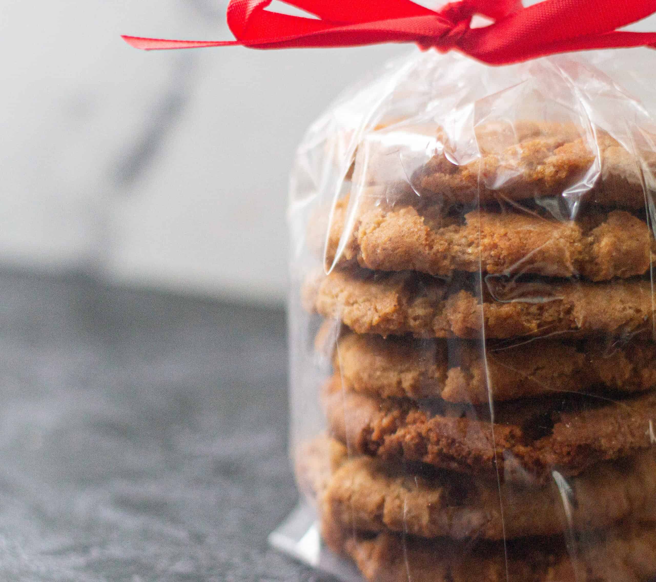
Question: So how far is the ribbon knot near column 447, row 38 from the cookie near column 485, row 241, in inches? Leave out the unit.
Answer: 1.9

Question: Estimate the distance between the camera and the cookie near column 485, row 241. [inches] Leave out the unit.
Answer: 7.6

Question: How long is the cookie near column 485, row 241, as best you can tell, in inches? Leave out the unit.
Answer: 2.5

Question: How far back from the lens is the ribbon knot near column 447, row 38, in inches? Leave out the unit.
Answer: 8.5

